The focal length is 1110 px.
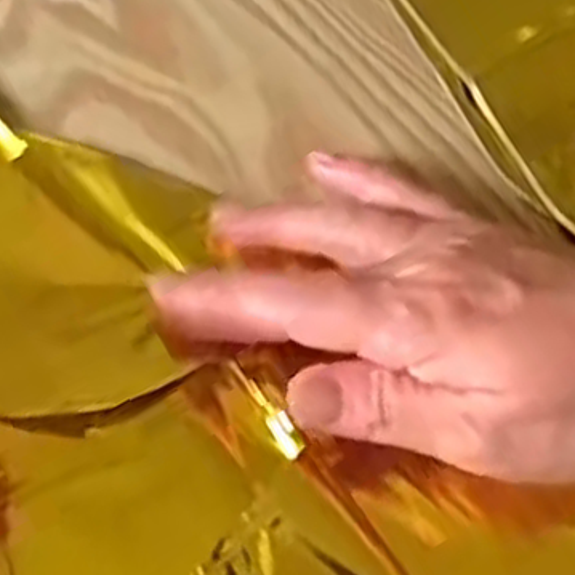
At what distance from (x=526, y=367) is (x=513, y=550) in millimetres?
62

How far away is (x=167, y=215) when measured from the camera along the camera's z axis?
37.5 centimetres

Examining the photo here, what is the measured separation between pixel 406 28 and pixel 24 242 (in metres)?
0.161

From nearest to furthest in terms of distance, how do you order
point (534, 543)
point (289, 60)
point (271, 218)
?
1. point (534, 543)
2. point (271, 218)
3. point (289, 60)

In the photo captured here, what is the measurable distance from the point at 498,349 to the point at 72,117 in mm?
182

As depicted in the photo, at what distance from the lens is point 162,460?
0.336m

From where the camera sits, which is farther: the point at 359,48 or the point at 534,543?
the point at 359,48

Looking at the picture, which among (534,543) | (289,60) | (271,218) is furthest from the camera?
(289,60)

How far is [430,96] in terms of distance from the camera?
0.398 m

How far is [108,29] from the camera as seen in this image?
0.415m

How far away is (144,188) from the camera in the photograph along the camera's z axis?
378 mm

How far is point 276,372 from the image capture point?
34.3cm

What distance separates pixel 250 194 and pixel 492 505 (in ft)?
0.429

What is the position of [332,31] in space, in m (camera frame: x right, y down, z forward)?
(0.016, -0.095, 0.414)

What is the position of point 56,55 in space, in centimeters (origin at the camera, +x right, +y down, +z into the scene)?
(-8.6, -8.6, 40.9)

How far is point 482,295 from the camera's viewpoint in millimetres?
300

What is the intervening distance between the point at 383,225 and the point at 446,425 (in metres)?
0.071

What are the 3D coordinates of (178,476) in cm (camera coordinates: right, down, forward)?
(-3.3, 5.7, 33.3)

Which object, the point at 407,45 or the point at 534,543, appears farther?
the point at 407,45

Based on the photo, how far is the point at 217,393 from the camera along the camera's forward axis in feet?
1.125

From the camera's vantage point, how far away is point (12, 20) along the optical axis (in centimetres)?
41.5

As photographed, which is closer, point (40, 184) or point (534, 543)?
point (534, 543)

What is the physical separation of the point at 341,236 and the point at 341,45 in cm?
9.9
